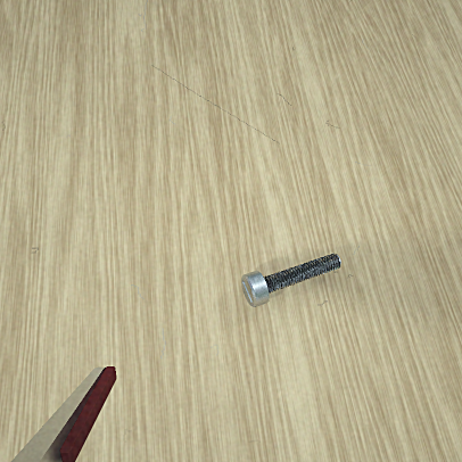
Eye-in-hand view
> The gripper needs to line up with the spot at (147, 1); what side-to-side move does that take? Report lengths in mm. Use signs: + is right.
-80
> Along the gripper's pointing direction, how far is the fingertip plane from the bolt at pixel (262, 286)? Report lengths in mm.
64
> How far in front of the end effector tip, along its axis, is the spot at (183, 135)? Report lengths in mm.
133
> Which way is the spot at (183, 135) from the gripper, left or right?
left
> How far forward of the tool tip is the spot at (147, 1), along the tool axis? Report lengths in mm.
205
